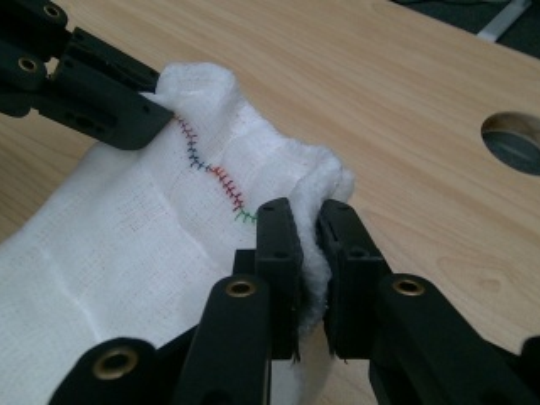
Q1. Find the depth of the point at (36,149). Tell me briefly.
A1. 19.8 cm.

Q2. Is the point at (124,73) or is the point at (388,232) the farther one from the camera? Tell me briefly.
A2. The point at (388,232), I'd say.

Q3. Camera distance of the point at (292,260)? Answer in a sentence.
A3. It's roughly 7.1 cm from the lens.

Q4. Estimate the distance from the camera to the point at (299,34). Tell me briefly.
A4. Around 26.2 cm.

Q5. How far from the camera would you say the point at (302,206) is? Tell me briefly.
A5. 9.5 cm or so.

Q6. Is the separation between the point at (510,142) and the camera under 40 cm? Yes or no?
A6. Yes

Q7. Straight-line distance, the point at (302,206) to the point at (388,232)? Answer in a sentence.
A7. The distance is about 9.3 cm.

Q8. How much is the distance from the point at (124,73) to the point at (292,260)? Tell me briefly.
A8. Close to 9.4 cm.

